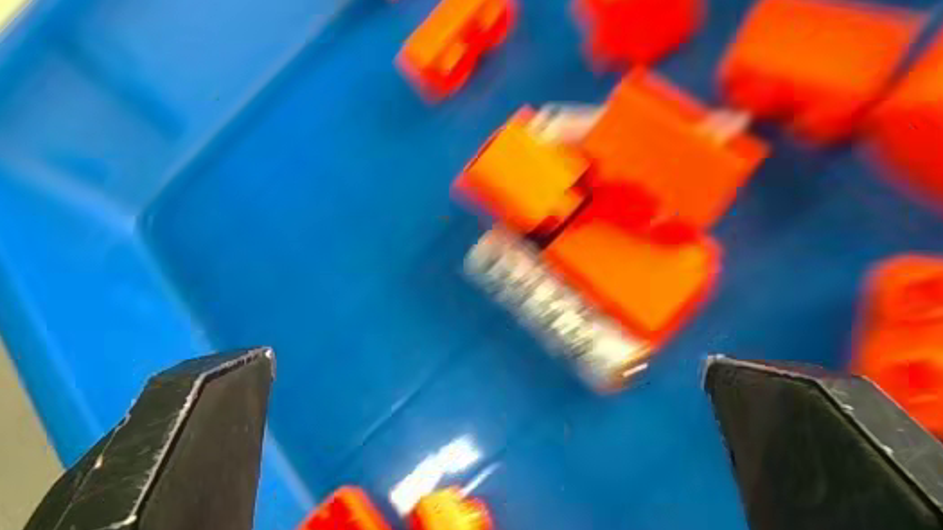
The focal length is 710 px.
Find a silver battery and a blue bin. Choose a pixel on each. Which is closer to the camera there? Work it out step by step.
Silver battery: at (507, 268), depth ≈ 17.1 cm
Blue bin: at (187, 162), depth ≈ 23.6 cm
Depths: 17.1 < 23.6
Closer to the camera: silver battery
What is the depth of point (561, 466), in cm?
16.6
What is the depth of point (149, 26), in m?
0.203
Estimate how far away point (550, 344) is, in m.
0.175
